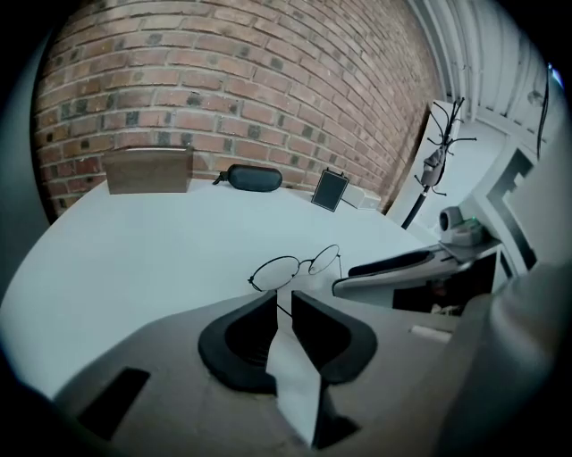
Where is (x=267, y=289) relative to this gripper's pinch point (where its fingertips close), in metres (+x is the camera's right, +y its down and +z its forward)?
(-0.029, 0.022, 0.038)

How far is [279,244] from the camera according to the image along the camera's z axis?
22.5 centimetres

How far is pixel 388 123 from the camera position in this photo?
1.900 ft

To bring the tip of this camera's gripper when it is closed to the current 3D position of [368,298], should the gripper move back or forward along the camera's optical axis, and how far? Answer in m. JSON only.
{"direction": "back", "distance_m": 0.017}

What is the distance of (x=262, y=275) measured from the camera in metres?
0.164

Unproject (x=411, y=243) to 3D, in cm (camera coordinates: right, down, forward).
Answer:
(54.1, 7.7, 45.6)

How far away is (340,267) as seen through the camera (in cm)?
21.6

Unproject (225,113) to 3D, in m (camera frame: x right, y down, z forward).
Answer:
(-0.170, -0.317, 0.298)

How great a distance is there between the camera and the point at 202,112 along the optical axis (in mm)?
268

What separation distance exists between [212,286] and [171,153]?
0.278m

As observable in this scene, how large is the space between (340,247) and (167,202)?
37.0 cm

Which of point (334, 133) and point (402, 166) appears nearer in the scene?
point (334, 133)

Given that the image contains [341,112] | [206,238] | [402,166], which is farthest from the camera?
[402,166]

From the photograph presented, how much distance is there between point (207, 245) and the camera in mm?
175

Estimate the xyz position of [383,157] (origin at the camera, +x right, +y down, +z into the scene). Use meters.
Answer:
(0.663, -0.462, 0.740)

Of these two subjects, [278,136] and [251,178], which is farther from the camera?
[278,136]

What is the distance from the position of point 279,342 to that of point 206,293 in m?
0.087

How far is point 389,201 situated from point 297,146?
4.122ft

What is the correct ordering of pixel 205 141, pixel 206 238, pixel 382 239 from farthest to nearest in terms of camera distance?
1. pixel 382 239
2. pixel 205 141
3. pixel 206 238

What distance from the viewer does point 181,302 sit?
0.103 meters

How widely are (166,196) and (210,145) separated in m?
0.200

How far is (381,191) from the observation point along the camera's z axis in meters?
0.975

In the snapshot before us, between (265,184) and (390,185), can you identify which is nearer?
(265,184)

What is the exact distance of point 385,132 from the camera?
24.16 inches

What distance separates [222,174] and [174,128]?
19.7 cm

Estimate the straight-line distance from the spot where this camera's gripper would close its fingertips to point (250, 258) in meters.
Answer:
0.091

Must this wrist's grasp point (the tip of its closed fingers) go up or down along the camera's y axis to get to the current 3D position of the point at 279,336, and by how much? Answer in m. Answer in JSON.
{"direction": "down", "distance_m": 0.053}
